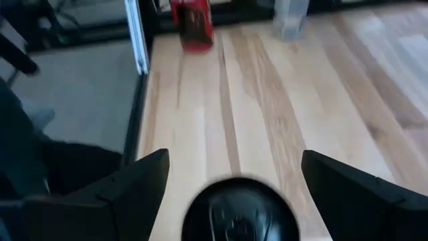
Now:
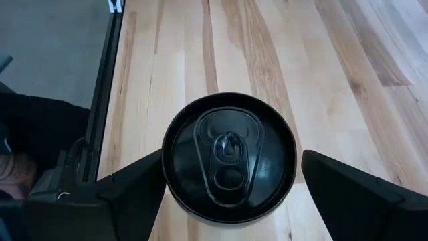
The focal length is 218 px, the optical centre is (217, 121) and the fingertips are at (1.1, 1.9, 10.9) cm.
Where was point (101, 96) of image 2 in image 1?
[132, 147]
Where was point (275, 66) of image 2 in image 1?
[290, 114]
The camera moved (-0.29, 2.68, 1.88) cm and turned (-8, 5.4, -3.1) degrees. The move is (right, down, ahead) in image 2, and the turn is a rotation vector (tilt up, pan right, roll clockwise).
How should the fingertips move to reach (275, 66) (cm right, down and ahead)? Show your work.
In image 1: (290, 114)
Lens distortion: small
Corrected for the turn = (290, 114) rotated by (8, -5.4, 3.1) degrees = (270, 87)
Parallax in y = 87 - 66 = 21 px
Pixels from centre = 87 - 121 = -34 px
Depth = (focal length · move down - pixels from centre · move ahead) / parallax = (218 · 2.68 - (-34) · 1.88) / 21 = (584.24 - (-63.92)) / 21 = 648.16 / 21 = 30.9 cm
Right of the camera = (x - centre x) · depth / focal length = (275 - 217) · 30.9 / 218 = 8.2 cm
Down from the camera = (y - centre y) · depth / focal length = (66 - 121) · 30.9 / 218 = -7.8 cm
From the fingertips = (right, down, depth) - fingertips = (8.2, -7.8, 30.9) - (1.1, 1.9, 10.9) = (7.1, -9.7, 20.0) cm
Between the fingers? no
